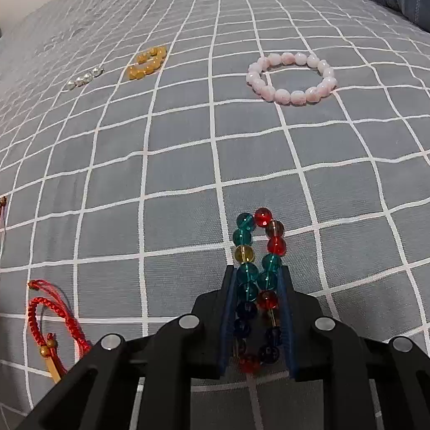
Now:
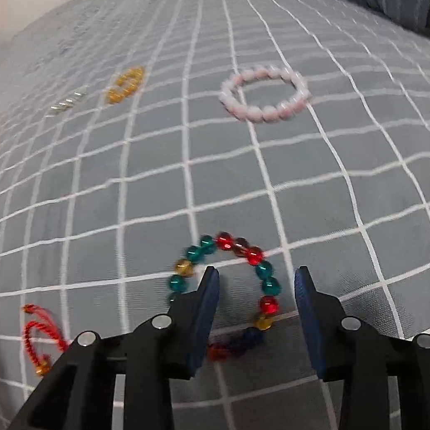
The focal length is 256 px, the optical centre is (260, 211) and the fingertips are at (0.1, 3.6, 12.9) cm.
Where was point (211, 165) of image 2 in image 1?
[239, 142]
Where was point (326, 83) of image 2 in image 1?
[351, 72]
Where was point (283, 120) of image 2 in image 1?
[310, 104]
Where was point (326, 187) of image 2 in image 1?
[354, 170]
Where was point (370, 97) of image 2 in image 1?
[392, 89]
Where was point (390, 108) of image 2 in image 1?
[412, 101]
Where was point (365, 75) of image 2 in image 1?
[387, 68]
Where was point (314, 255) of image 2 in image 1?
[343, 236]
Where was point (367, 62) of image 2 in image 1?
[389, 57]
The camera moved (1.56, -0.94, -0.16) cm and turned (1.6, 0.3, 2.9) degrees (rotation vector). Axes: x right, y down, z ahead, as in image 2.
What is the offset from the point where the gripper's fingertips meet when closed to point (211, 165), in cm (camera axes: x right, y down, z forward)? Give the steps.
Match in image 1: (239, 142)
Lens distortion: small
Without the rotation = (239, 142) rotated by (-1.6, -0.3, -2.9) degrees = (235, 151)
Disparity in x = 235 − 211 = 24 px
Pixels from centre = 235 − 260 = -25 px
Depth = (focal length × move right − pixels from centre × move ahead) / disparity = (256 × 1.56 − (-25) × (-0.16)) / 24 = (399.36 − 4) / 24 = 395.36 / 24 = 16.5 cm
Right of the camera = (x − centre x) × depth / focal length = (211 − 260) × 16.5 / 256 = -3.2 cm
Down from the camera = (y − centre y) × depth / focal length = (165 − 211) × 16.5 / 256 = -3.0 cm
Offset = (right, down, depth) − fingertips = (-3.2, -3.0, 16.5) − (0.1, 3.6, 12.9) = (-3.3, -6.6, 3.6) cm
Would the fingertips close on that exact spot? no
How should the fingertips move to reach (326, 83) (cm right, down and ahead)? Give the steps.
Match in image 1: (351, 72)
Lens distortion: too large to triangulate
Depth ≈ 20.0 cm
Right of the camera ≈ 5.8 cm
Down from the camera ≈ -11.3 cm
Offset = (right, down, depth) − fingertips = (5.8, -11.3, 20.0) − (0.1, 3.6, 12.9) = (5.7, -14.9, 7.1) cm
Would the fingertips close on that exact spot? no
